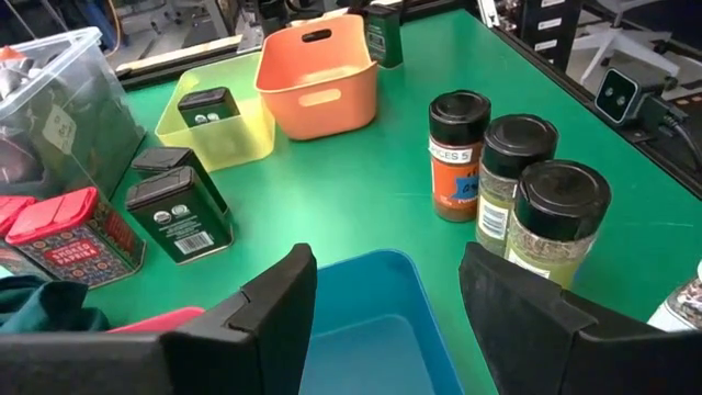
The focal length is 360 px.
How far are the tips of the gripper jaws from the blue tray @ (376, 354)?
About 16.2 cm from the blue tray @ (376, 354).
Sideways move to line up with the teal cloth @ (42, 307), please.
It comes to 22.2 cm to the left.
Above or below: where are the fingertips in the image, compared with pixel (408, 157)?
In the image, the fingertips are below pixel (408, 157).
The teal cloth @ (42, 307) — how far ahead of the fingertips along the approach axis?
Around 10.2 cm to go.
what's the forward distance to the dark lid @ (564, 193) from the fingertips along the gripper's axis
Close to 7.7 cm.
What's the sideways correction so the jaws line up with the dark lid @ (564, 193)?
9.8 cm to the right or so.
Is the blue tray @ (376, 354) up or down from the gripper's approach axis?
The gripper should go down.
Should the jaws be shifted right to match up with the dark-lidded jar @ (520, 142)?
Yes.
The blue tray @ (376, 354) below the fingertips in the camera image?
Yes.
